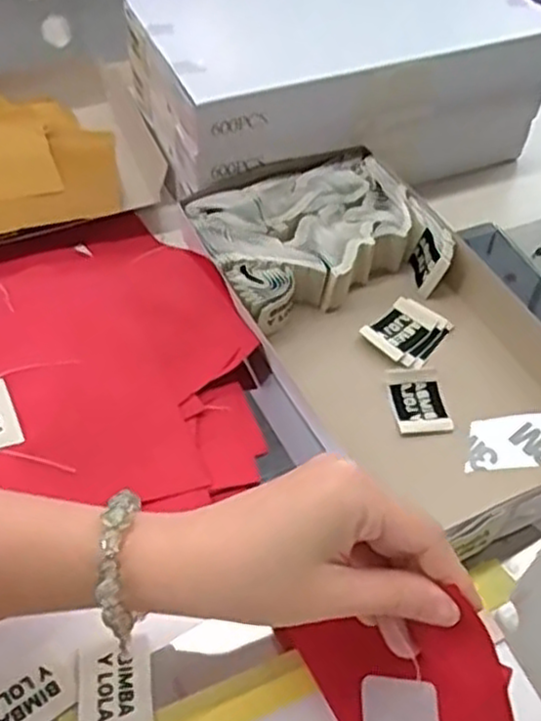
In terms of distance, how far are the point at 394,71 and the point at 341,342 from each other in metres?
0.20

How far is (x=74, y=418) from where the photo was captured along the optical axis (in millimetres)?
428

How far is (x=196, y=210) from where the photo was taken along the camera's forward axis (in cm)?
54.5

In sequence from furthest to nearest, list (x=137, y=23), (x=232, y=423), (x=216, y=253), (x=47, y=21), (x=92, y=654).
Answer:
(x=47, y=21) > (x=137, y=23) > (x=216, y=253) > (x=232, y=423) > (x=92, y=654)

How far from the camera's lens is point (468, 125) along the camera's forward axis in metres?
0.63

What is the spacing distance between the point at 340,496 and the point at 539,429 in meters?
0.11

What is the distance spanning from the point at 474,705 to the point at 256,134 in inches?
16.11

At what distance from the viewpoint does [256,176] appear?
0.58m

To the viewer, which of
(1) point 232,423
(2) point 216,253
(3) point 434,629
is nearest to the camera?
(3) point 434,629

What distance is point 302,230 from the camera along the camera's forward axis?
534mm

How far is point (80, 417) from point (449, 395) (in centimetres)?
23.2

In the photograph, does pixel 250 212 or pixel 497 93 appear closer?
pixel 250 212

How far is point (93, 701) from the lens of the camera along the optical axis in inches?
14.04

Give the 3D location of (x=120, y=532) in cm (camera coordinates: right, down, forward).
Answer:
(-5.8, 6.7, 28.9)

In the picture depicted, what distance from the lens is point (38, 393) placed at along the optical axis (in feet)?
1.42

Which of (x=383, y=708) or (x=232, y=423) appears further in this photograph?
(x=232, y=423)

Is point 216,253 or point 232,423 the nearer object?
point 232,423

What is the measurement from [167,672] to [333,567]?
138 millimetres

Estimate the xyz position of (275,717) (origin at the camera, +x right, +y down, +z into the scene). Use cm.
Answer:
(0.3, 17.4, 35.3)

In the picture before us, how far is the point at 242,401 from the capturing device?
483mm

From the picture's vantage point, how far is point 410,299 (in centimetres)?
53.7

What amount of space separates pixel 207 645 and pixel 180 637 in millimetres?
15

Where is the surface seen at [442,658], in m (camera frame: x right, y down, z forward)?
(0.071, 0.122, 0.297)
